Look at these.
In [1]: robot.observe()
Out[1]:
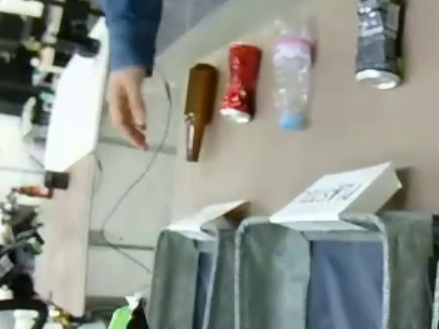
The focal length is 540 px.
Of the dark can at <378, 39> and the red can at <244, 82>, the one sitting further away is the red can.
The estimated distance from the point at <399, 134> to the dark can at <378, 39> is 0.113 m.
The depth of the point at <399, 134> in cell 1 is 0.607 m.
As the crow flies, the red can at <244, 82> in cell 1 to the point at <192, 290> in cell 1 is 0.354 m.
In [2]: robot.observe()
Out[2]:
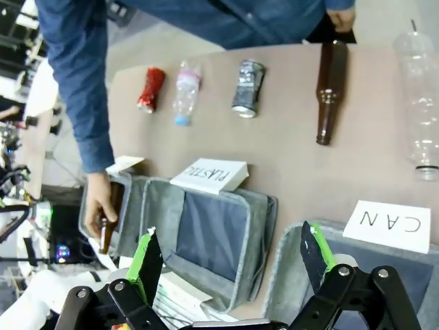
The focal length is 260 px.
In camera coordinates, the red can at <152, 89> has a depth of 0.682 m.
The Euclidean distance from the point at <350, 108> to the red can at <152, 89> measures 0.500 m.
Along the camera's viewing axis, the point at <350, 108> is 0.405 m out.
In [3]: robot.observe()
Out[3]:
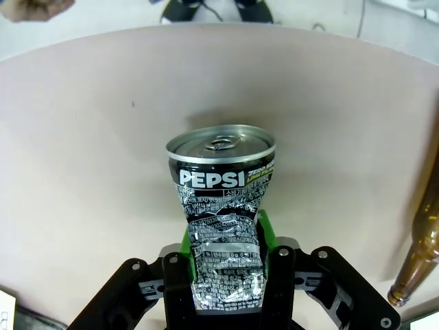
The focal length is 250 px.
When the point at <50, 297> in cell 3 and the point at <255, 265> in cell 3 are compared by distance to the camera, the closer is the point at <255, 265> in cell 3.
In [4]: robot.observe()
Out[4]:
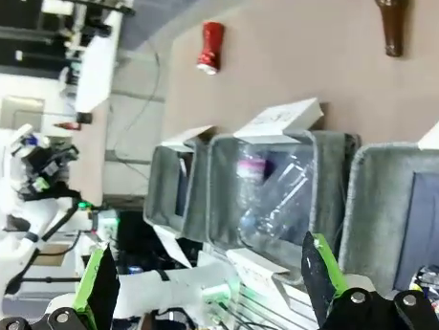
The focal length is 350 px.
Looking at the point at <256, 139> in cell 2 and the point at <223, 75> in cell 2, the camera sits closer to the point at <256, 139> in cell 2.
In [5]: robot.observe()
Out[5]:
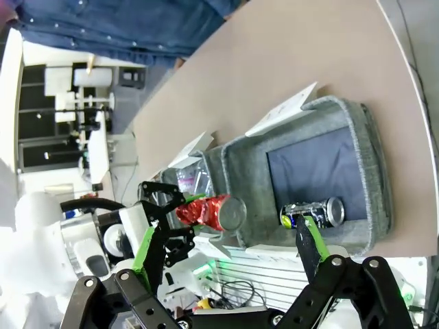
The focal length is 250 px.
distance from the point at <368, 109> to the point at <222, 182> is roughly 0.352 m
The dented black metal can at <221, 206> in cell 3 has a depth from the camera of 0.118 m.
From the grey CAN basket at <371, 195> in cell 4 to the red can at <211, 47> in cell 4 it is 0.559 m.
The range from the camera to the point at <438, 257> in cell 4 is 0.359 m.
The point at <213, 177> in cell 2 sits 0.454 m from the camera.
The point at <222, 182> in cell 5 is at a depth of 0.575 m.
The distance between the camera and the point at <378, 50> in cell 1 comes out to 0.589 m.
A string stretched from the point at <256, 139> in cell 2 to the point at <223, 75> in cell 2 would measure 0.195 m.
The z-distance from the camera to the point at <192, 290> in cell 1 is 0.875 m.
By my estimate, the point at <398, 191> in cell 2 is 0.330 m from the camera.
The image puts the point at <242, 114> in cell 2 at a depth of 0.550 m.
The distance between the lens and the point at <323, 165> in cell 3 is 0.147 m.
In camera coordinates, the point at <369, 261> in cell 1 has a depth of 0.568 m.
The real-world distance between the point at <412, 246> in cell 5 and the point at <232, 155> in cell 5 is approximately 0.383 m.
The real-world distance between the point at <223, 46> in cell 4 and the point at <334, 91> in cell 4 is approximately 0.398 m.
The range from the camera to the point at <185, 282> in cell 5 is 0.910 m.
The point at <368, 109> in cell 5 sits 0.320 m from the camera.
